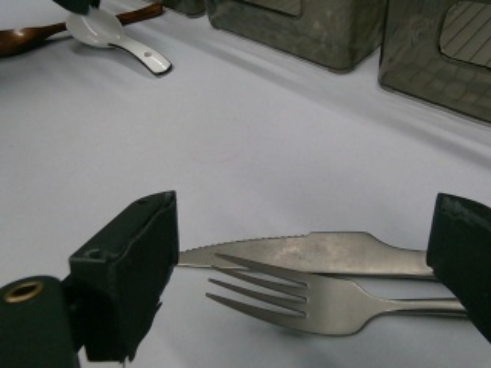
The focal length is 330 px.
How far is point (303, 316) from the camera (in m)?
0.129
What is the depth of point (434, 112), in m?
0.190
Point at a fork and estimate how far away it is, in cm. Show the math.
Pixel: (333, 307)
Edge pixels: (330, 335), (341, 279)
Span in pixels = sqrt((341 - 330)^2 + (335 - 279)^2) = 57 px
True span: about 2.2 cm
Distance = focal length * true span / span in pixels = 330 * 2.2 / 57 = 12.7 cm
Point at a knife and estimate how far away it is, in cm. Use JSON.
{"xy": [336, 252], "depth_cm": 14.4}
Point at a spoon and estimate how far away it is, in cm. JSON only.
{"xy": [8, 42], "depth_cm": 30.8}
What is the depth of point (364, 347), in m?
0.119
